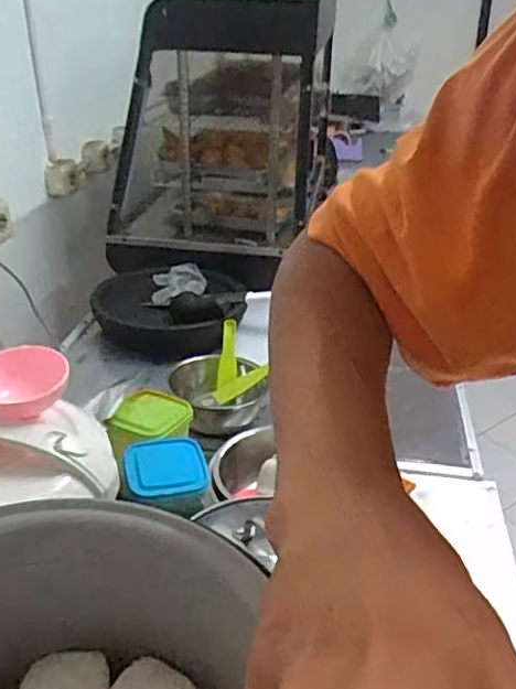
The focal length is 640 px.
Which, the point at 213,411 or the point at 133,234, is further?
the point at 133,234

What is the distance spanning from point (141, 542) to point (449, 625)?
0.359 meters

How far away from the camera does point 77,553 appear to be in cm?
51.4

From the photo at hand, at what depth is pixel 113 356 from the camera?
1306mm

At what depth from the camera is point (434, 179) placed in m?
0.322

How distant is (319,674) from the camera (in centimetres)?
17.8

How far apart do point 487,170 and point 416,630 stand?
0.208 meters

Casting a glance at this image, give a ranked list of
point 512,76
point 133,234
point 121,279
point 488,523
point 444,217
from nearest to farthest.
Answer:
point 512,76
point 444,217
point 488,523
point 121,279
point 133,234

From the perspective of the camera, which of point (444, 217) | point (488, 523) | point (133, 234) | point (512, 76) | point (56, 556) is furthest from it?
point (133, 234)

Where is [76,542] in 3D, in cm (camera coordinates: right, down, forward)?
(-14.3, 15.7, 50.9)

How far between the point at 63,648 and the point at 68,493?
0.159m

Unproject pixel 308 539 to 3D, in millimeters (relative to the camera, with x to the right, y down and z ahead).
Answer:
(19, 73, 238)

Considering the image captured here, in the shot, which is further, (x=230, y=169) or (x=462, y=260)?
(x=230, y=169)

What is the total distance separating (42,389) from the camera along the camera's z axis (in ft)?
2.360

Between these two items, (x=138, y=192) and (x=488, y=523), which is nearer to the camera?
(x=488, y=523)

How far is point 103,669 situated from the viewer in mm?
527

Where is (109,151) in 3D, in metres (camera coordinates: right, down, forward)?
(-0.423, -0.551, 1.826)

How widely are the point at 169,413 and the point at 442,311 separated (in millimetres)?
578

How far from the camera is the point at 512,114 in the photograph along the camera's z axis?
0.274 metres

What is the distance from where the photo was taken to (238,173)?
4.879 feet

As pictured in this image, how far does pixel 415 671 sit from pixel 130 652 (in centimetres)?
45.0

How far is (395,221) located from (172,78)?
1.136 m

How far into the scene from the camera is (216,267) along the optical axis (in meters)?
1.515
